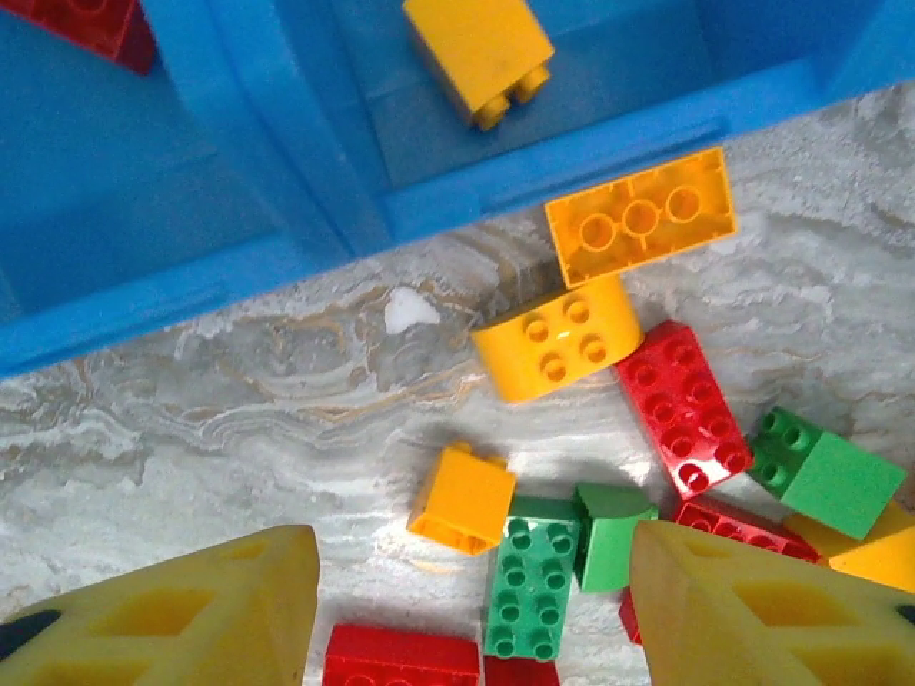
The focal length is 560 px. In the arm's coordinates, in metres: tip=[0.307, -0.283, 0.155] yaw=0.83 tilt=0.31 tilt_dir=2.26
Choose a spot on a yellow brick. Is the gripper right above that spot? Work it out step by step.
Yellow brick: pixel (459, 513)
Where the gripper would land: (457, 383)
Gap right in the picture: about 0.000 m
Gap up in the picture: about -0.045 m
Picture right, in the arm's axes = (cos(yaw), sin(yaw)) = (cos(0.83), sin(0.83)) = (0.675, 0.738)
Picture up, in the arm's axes = (-sin(yaw), cos(yaw)) = (-0.738, 0.675)
Move = gap right * picture right + gap up * picture up = 0.000 * (0.675, 0.738) + (-0.045) * (-0.738, 0.675) = (0.033, -0.030) m
Goal = tip + move = (0.307, -0.283) + (0.033, -0.030) = (0.340, -0.313) m
Length of the move = sqrt(0.033^2 + (-0.030)^2) = 0.045 m
Lined up (within 0.02 m)? 0.045 >= 0.02, so no
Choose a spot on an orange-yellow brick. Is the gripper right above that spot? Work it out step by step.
Orange-yellow brick: pixel (649, 215)
Where the gripper would land: (457, 383)
Gap right in the picture: about 0.068 m
Gap up in the picture: about 0.065 m
Picture right, in the arm's axes = (cos(yaw), sin(yaw)) = (cos(0.83), sin(0.83)) = (0.675, 0.738)
Picture up, in the arm's axes = (-sin(yaw), cos(yaw)) = (-0.738, 0.675)
Move = gap right * picture right + gap up * picture up = 0.068 * (0.675, 0.738) + 0.065 * (-0.738, 0.675) = (-0.002, 0.094) m
Goal = tip + move = (0.307, -0.283) + (-0.002, 0.094) = (0.305, -0.189) m
Length of the move = sqrt((-0.002)^2 + 0.094^2) = 0.094 m
Lined up (within 0.02 m)? 0.094 >= 0.02, so no
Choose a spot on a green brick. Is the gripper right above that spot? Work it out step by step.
Green brick: pixel (821, 475)
Where the gripper would land: (457, 383)
Gap right in the picture: about 0.135 m
Gap up in the picture: about -0.030 m
Picture right, in the arm's axes = (cos(yaw), sin(yaw)) = (cos(0.83), sin(0.83)) = (0.675, 0.738)
Picture up, in the arm's axes = (-sin(yaw), cos(yaw)) = (-0.738, 0.675)
Move = gap right * picture right + gap up * picture up = 0.135 * (0.675, 0.738) + (-0.030) * (-0.738, 0.675) = (0.113, 0.079) m
Goal = tip + move = (0.307, -0.283) + (0.113, 0.079) = (0.420, -0.204) m
Length of the move = sqrt(0.113^2 + 0.079^2) = 0.138 m
Lined up (within 0.02 m)? 0.138 >= 0.02, so no
